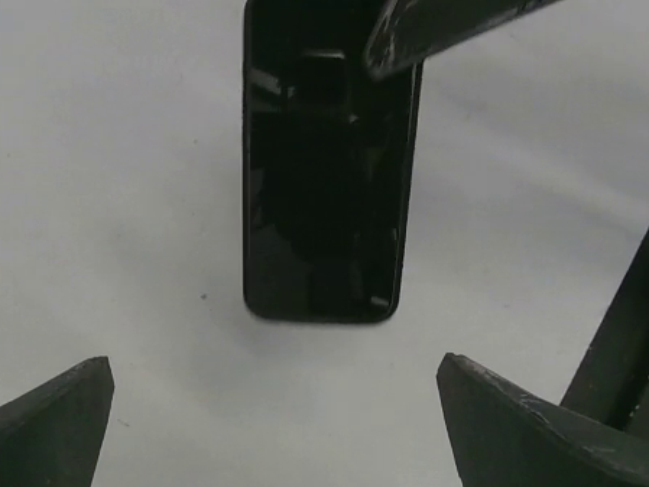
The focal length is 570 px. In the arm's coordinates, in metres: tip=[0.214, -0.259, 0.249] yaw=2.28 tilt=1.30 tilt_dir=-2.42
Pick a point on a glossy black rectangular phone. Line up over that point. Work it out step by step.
Glossy black rectangular phone: at (328, 130)
Going straight down, the gripper lands at: (298, 467)
Error right in the picture ≈ 0.020 m
Error up in the picture ≈ 0.122 m
Picture right, in the arm's axes = (cos(yaw), sin(yaw)) = (cos(2.28), sin(2.28)) = (-0.651, 0.759)
Picture up, in the arm's axes = (-sin(yaw), cos(yaw)) = (-0.759, -0.651)
Move = error right × picture right + error up × picture up = 0.020 × (-0.651, 0.759) + 0.122 × (-0.759, -0.651) = (-0.106, -0.064) m
Target = tip + move = (0.214, -0.259) + (-0.106, -0.064) = (0.108, -0.323) m
Distance to move = √((-0.106)² + (-0.064)²) = 0.124 m
Lined up already (within 0.02 m)? 0.124 ≥ 0.02, so no
